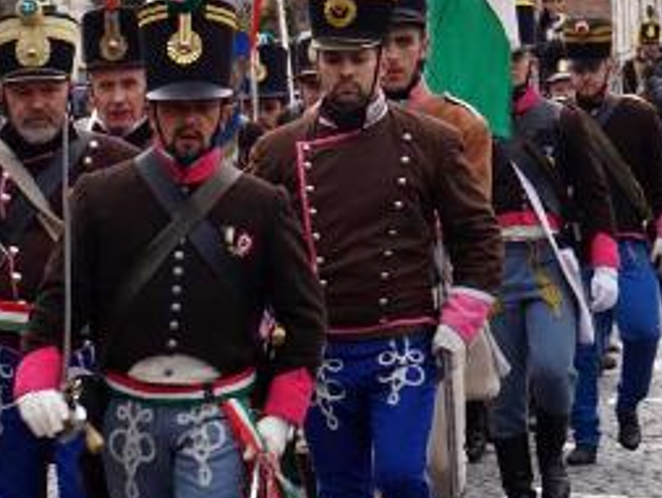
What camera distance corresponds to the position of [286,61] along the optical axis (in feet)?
41.1

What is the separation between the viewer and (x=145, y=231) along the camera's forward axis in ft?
27.3

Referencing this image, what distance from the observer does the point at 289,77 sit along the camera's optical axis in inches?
497

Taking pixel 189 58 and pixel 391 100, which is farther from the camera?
pixel 391 100

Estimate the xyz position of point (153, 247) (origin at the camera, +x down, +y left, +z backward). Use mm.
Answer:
(-3, 472, -8279)

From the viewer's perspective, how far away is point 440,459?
1003cm

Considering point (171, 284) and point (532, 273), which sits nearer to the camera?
point (171, 284)

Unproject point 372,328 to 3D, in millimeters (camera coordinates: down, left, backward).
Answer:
(238, -124, -9319)

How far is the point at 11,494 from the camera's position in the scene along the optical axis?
29.7 ft

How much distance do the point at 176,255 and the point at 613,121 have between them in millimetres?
7440

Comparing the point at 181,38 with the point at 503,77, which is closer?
the point at 181,38

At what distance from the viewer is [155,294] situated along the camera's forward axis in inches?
325

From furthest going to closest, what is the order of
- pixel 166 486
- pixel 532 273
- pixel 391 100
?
pixel 532 273 → pixel 391 100 → pixel 166 486

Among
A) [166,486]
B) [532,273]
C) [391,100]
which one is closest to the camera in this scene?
[166,486]

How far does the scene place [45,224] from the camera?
929 cm

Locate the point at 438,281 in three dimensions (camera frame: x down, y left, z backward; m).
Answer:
(0.10, -0.33, -9.61)

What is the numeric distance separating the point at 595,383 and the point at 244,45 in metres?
3.59

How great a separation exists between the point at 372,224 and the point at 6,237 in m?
1.11

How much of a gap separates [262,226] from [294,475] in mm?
1884

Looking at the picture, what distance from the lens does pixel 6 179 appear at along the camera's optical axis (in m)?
9.44

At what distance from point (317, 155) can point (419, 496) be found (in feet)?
3.59

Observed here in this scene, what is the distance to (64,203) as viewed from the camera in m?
8.88

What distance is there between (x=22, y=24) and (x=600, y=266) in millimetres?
4194
